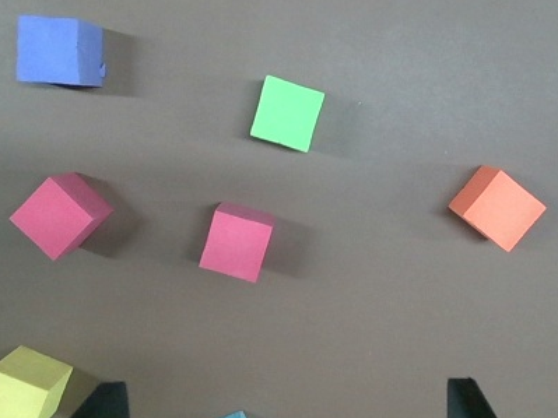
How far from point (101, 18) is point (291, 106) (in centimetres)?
22.9

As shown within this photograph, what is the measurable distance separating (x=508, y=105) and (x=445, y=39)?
0.10 m

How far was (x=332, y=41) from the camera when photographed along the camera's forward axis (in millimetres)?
558

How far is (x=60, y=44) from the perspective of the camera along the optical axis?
51.8cm

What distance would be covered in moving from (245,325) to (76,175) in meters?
0.24

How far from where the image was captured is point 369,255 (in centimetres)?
59.3

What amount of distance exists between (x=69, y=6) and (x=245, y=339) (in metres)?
0.40

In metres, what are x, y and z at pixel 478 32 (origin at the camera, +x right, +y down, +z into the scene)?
(0.210, -0.185, 0.545)

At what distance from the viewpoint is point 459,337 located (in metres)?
0.60

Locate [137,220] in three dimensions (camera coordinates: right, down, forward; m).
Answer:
(-0.152, 0.012, 0.604)

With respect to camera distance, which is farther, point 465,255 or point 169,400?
point 169,400

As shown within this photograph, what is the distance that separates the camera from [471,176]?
569 mm

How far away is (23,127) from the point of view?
1.957ft

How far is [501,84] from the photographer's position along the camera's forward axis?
1.811 ft

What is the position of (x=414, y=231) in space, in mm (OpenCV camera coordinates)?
(149, 24, 585)

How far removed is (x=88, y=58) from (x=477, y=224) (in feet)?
1.36

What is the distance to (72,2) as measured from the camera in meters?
0.57

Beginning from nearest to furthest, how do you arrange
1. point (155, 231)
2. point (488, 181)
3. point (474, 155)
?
point (488, 181) < point (474, 155) < point (155, 231)

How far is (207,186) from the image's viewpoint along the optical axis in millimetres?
592

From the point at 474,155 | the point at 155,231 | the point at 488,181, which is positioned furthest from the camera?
the point at 155,231

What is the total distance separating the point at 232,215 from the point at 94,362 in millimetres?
253

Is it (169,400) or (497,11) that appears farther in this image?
(169,400)
